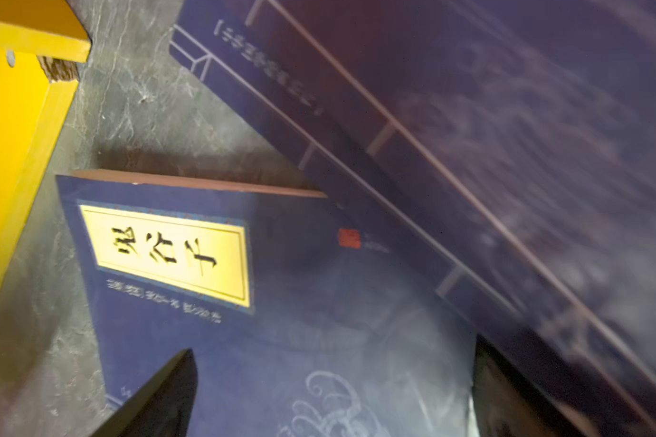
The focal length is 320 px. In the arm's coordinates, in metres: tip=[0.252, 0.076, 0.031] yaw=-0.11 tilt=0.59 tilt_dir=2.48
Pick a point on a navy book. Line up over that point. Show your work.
Navy book: at (241, 272)
Where the gripper would land: (344, 345)
Gap right in the picture ≈ -0.042 m
Gap up in the picture ≈ 0.015 m
Picture right, in the arm's axes = (cos(yaw), sin(yaw)) = (cos(-0.11), sin(-0.11)) = (0.994, -0.110)
Picture up, in the arm's axes = (-sin(yaw), cos(yaw)) = (0.110, 0.994)
Move = gap right × picture right + gap up × picture up = -0.042 × (0.994, -0.110) + 0.015 × (0.110, 0.994) = (-0.040, 0.020) m
New position = tip + move = (0.252, 0.076) + (-0.040, 0.020) = (0.212, 0.096) m
Distance to move = √((-0.040)² + 0.020²) = 0.045 m
Lined up before moving (within 0.02 m)? 0.045 ≥ 0.02, so no
